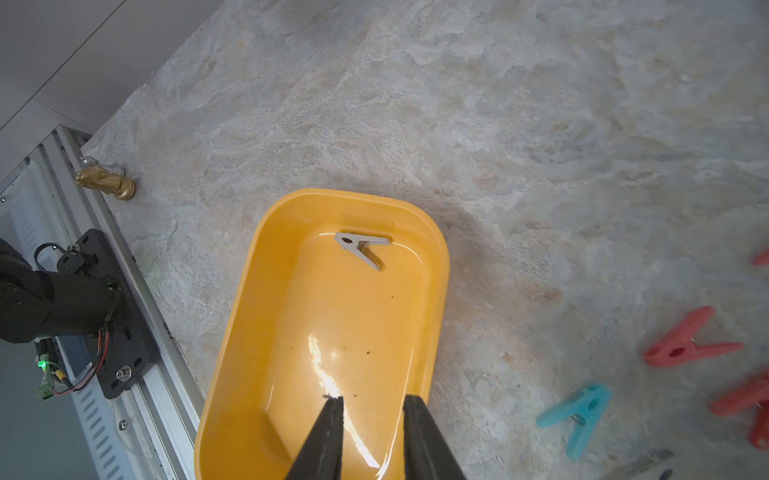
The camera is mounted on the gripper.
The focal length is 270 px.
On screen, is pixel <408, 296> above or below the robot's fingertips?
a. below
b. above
b.
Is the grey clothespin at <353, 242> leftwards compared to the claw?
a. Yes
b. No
a.
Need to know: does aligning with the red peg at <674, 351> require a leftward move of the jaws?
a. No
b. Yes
a.
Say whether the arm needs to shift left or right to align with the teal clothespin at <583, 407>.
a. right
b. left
a.
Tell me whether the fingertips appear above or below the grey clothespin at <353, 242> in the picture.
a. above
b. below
b.
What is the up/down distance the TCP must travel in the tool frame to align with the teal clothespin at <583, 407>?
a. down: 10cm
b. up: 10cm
a.
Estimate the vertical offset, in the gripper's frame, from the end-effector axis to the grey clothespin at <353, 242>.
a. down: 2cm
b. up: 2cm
a.
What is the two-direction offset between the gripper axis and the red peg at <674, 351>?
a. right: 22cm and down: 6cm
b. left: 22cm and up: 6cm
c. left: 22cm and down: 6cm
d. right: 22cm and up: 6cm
a.
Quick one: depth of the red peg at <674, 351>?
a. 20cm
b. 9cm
a.
